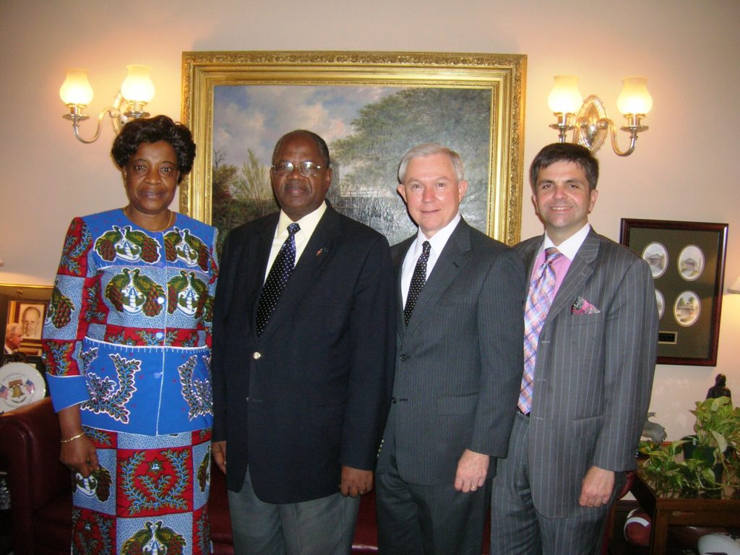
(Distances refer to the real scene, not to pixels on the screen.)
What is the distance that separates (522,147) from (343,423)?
2021 mm

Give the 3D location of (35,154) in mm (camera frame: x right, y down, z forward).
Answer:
(-1998, -737, 3107)

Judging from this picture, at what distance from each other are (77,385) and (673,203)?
3100 millimetres

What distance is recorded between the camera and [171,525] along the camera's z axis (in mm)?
1694

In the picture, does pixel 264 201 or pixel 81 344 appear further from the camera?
pixel 264 201

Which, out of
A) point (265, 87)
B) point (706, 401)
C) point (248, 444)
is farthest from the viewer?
point (265, 87)

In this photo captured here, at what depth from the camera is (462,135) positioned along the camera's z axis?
117 inches

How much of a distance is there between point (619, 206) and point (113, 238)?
2663 mm

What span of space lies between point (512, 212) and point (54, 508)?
8.81 ft

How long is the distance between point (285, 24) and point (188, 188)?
1.09 m

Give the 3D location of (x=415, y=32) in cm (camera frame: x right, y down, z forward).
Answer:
(26, -139, 296)

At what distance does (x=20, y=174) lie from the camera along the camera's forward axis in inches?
123

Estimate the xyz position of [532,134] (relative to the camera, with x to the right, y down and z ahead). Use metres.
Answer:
(0.94, -0.82, 2.99)

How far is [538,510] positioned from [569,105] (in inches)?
80.2

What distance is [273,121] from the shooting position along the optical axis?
3.02 m

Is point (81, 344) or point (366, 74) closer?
point (81, 344)

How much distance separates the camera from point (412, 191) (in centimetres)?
180

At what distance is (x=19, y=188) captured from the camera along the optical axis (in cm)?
312

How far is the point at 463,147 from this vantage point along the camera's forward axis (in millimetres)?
2979

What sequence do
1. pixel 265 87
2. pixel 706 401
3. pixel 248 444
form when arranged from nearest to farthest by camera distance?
1. pixel 248 444
2. pixel 706 401
3. pixel 265 87

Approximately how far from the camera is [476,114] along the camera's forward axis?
2965 millimetres

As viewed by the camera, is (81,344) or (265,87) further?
(265,87)

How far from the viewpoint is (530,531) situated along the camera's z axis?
71.7 inches
